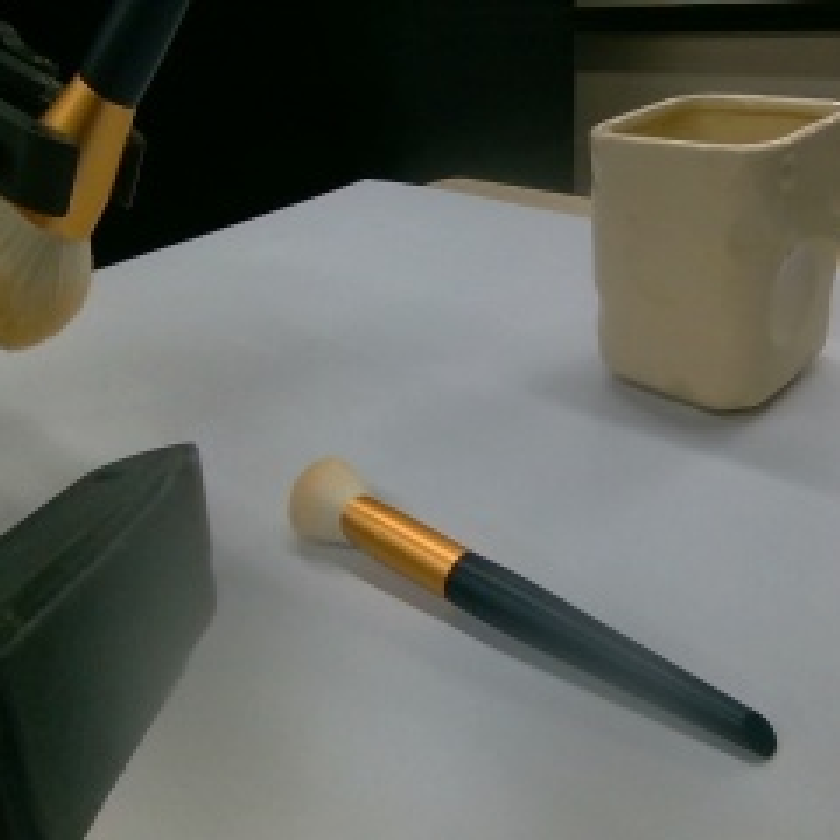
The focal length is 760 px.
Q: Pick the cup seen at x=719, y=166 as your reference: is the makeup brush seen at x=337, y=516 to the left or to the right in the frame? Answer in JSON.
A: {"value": "left"}
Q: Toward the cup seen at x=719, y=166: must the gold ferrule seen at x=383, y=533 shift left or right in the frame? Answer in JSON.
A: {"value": "right"}
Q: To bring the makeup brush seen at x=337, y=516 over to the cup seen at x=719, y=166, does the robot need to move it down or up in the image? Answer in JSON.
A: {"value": "up"}
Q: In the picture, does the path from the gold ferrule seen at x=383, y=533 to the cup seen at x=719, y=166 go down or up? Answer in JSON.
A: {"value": "up"}
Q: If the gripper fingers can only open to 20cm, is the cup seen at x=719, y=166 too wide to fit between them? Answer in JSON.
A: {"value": false}
